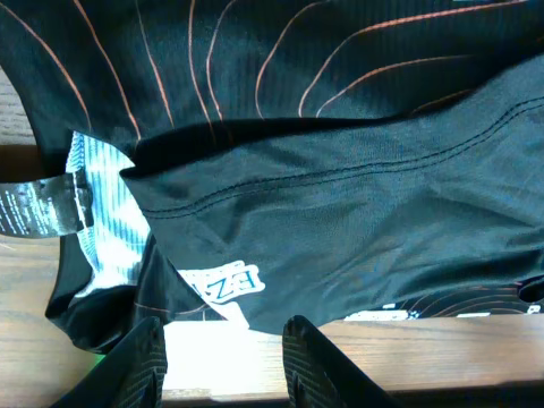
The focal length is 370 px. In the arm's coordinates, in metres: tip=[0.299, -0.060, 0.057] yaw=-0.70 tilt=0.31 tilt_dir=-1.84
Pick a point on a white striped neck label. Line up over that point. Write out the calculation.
White striped neck label: pixel (104, 215)
Where the gripper would land: (203, 194)
Error right in the image ≈ -0.041 m
Error up in the image ≈ -0.018 m
Image right, in the arm's axes = (cos(yaw), sin(yaw)) = (cos(-0.70), sin(-0.70)) = (0.765, -0.644)
Image up, in the arm's axes = (-sin(yaw), cos(yaw)) = (0.644, 0.765)
Move = error right · image right + error up · image up = -0.041 · (0.765, -0.644) + (-0.018) · (0.644, 0.765) = (-0.043, 0.013) m
Target = tip + move = (0.299, -0.060) + (-0.043, 0.013) = (0.256, -0.047) m
Length of the move = √((-0.043)² + 0.013²) = 0.045 m
Lined up to begin with (within 0.02 m)? 0.045 ≥ 0.02, so no
